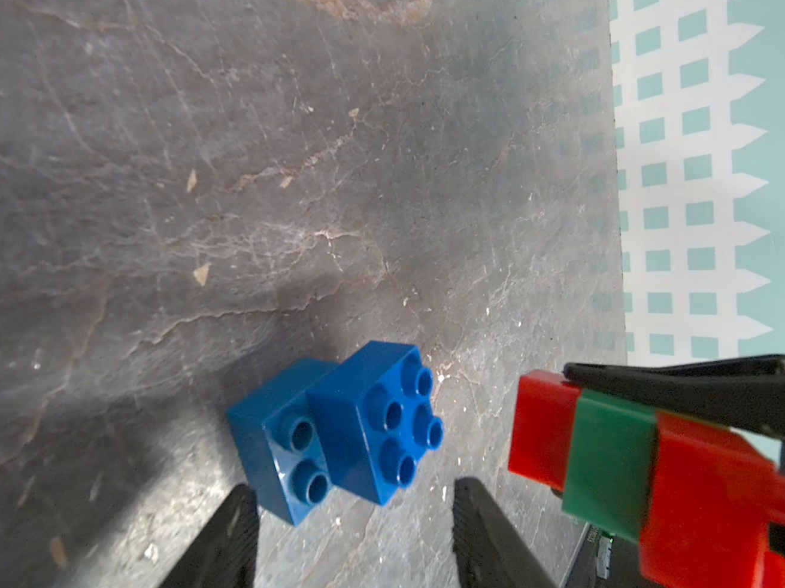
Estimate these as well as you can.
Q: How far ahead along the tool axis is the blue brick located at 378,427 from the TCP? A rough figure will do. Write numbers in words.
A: Two centimetres.
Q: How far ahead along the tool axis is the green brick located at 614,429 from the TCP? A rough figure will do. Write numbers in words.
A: Two centimetres.
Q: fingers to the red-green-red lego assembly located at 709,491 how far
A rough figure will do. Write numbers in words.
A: Nine centimetres.
